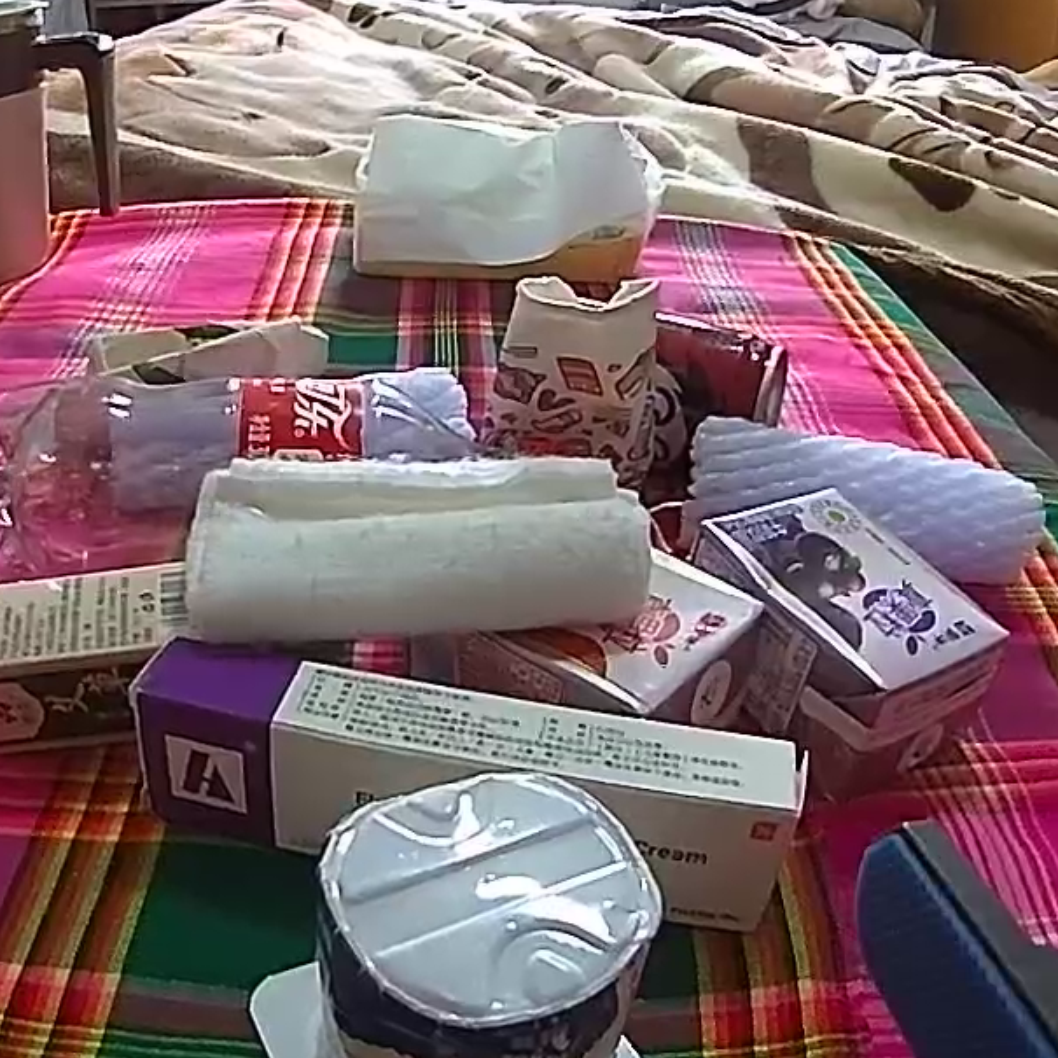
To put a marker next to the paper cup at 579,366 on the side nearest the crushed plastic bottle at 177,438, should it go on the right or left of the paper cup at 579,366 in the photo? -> Left.
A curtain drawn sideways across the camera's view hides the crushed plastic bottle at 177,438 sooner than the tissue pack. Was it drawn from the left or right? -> Left.
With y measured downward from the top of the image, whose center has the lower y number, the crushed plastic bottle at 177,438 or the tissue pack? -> The tissue pack.
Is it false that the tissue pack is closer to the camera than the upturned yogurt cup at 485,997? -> Yes.
